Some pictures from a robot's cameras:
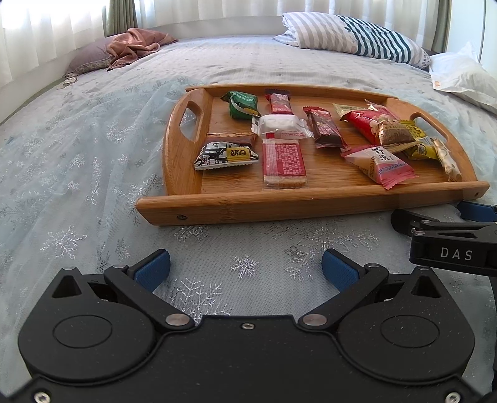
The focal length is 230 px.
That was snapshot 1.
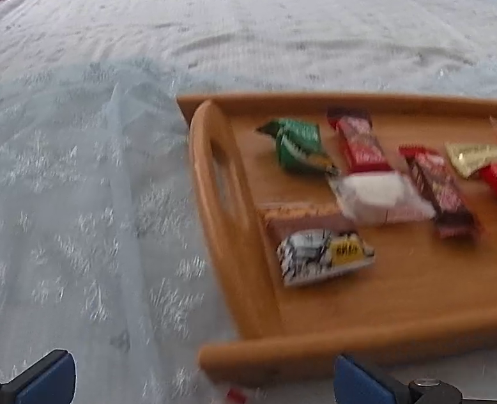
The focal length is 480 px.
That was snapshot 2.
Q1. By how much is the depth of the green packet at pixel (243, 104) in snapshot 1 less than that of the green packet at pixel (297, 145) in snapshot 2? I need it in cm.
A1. 6.3 cm

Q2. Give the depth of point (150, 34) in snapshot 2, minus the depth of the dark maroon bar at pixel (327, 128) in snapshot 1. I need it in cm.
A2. 37.9 cm

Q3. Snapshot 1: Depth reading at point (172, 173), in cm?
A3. About 17.0 cm

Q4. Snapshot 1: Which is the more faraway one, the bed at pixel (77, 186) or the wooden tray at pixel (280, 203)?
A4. The bed

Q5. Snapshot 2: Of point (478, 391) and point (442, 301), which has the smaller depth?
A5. Point (478, 391)

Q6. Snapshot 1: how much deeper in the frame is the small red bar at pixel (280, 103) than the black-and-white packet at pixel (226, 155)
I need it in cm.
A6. About 7.8 cm

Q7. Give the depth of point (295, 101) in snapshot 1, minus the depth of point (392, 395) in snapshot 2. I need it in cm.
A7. 20.1 cm

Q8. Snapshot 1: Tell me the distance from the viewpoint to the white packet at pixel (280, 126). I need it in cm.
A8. About 22.8 cm

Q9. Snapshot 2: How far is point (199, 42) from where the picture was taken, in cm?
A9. About 56.8 cm

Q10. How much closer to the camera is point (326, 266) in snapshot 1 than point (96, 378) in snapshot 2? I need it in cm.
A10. 6.9 cm

